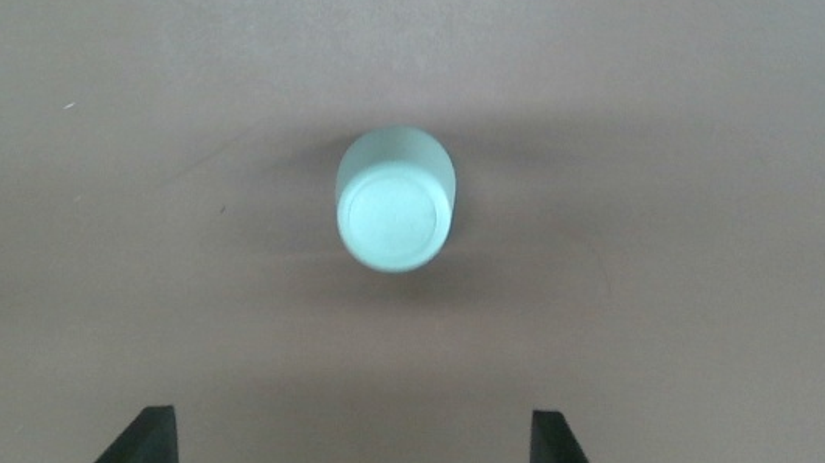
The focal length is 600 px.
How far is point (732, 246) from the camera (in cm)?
38.9
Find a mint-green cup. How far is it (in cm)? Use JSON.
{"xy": [393, 191], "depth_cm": 29.9}
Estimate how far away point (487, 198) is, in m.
0.382
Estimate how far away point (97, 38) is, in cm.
35.8
